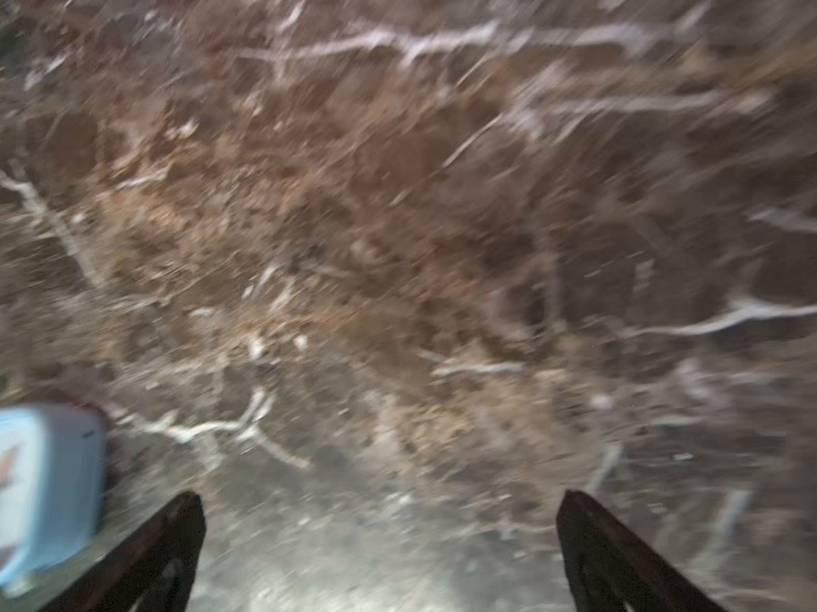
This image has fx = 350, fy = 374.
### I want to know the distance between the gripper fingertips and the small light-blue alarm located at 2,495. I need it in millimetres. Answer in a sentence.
The small light-blue alarm located at 2,495 sits 250 mm from the gripper's fingertips.

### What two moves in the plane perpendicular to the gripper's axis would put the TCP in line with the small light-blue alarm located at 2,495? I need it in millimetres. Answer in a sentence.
In gripper coordinates, pointing the fingers straight at the small light-blue alarm located at 2,495 calls for a shift of 219 mm left and 95 mm down.

